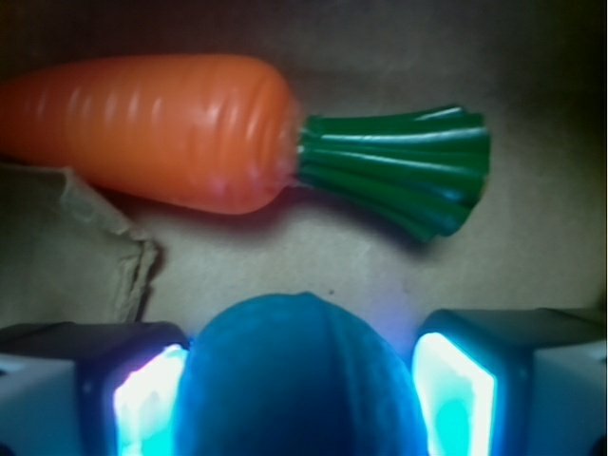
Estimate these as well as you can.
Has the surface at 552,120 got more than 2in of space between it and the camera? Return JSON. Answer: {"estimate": true}
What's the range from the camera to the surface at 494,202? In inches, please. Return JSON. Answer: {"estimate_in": 2.9}
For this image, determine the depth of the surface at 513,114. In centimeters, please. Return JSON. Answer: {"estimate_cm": 7.3}
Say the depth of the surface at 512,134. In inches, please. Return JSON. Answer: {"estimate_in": 2.9}
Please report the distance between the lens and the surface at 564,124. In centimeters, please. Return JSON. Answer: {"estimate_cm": 7.2}
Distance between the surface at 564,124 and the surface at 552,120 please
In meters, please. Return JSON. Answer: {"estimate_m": 0.004}
